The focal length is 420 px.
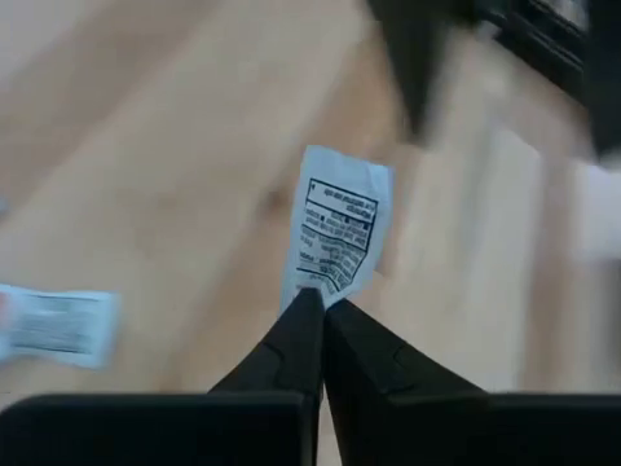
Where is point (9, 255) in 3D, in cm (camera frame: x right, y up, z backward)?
(-11.8, -0.9, -15.7)

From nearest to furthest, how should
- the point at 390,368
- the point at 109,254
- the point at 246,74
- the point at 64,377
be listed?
the point at 390,368
the point at 64,377
the point at 109,254
the point at 246,74

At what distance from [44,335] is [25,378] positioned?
1.6 cm

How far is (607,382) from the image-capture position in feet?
0.904

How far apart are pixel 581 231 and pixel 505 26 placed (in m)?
0.192

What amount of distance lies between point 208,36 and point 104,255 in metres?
0.149

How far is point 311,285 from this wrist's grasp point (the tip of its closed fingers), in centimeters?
0.6

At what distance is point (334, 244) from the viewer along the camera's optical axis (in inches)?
4.28

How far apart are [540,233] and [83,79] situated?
30.3 centimetres

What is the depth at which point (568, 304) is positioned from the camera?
29.0cm

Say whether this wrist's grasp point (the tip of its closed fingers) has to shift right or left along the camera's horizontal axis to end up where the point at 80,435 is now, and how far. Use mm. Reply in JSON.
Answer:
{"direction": "left", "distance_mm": 23}

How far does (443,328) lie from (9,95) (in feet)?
0.803

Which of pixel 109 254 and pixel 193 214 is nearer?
pixel 109 254

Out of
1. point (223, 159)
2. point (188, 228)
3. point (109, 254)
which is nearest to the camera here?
point (109, 254)

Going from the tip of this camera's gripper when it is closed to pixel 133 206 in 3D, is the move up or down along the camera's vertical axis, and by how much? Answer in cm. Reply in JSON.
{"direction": "up", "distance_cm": 3.1}

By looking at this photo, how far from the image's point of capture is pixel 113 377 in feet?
0.516

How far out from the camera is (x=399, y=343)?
0.076m

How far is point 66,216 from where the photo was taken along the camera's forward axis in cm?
17.2

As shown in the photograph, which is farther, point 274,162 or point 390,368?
point 274,162

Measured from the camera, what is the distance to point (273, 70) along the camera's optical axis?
259 mm

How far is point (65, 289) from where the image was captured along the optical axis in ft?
0.528

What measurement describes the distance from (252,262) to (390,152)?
125 millimetres

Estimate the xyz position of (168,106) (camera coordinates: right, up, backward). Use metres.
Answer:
(-0.074, 0.066, -0.216)

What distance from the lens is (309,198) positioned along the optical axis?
11.0cm

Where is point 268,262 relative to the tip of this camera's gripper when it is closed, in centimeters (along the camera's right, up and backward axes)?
(-2.3, 0.4, -9.7)

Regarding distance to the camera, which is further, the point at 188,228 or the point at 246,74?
the point at 246,74

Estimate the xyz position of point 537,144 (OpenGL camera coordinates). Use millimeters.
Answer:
(182, 71, -353)
